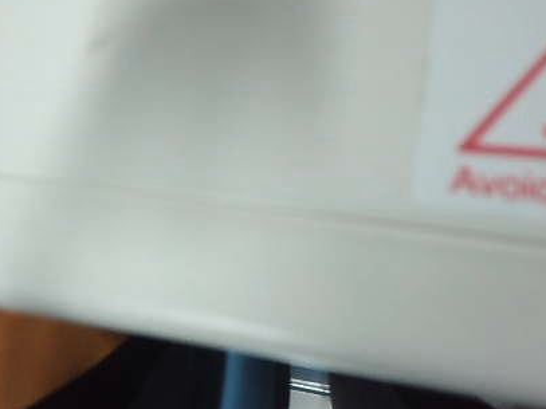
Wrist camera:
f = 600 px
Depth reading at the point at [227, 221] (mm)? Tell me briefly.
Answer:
It's roughly 50 mm from the lens.
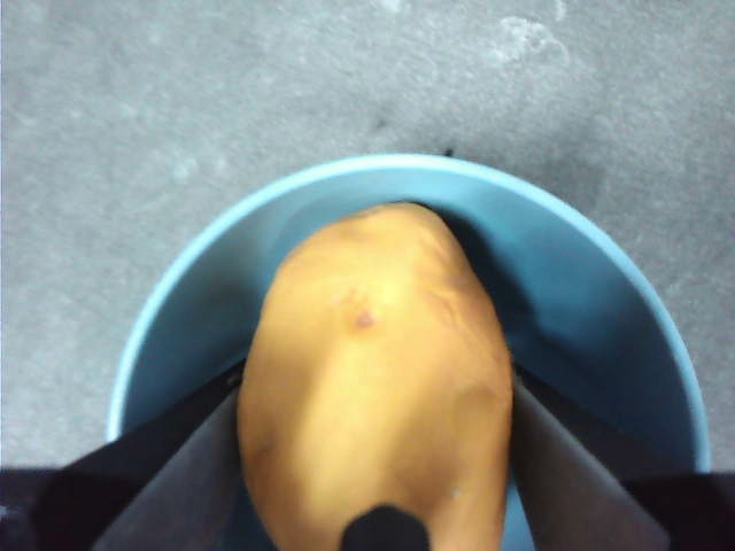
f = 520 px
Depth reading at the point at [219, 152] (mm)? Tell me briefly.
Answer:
It's roughly 174 mm from the lens.
